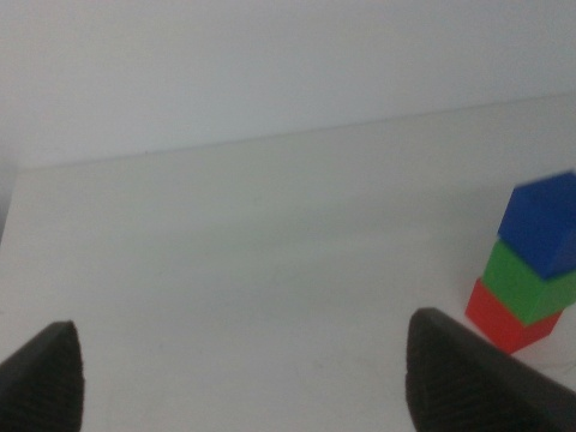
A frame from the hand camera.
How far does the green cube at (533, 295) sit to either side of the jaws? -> right by 216 millimeters
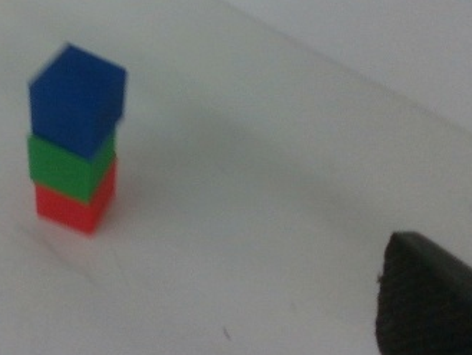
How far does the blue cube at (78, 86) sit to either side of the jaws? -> left by 60 millimeters
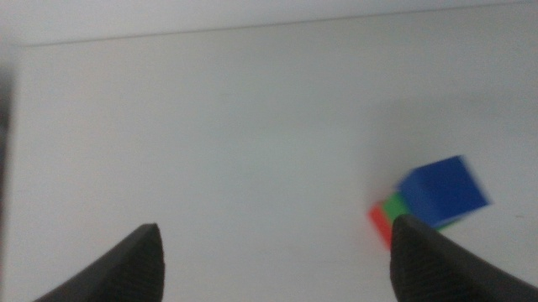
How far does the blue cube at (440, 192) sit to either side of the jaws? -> right by 144 millimeters
